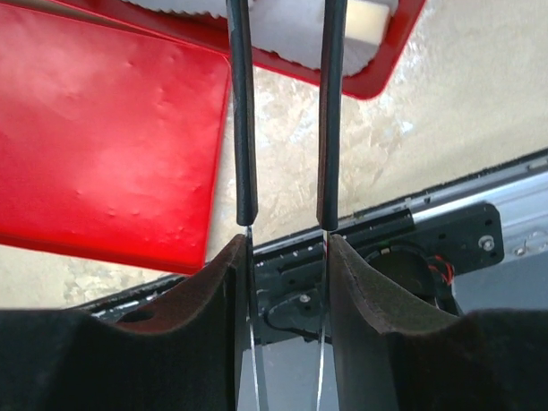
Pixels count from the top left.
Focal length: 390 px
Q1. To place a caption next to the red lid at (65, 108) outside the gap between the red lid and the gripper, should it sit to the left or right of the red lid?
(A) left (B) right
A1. A

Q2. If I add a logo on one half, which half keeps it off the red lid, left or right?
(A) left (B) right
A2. B

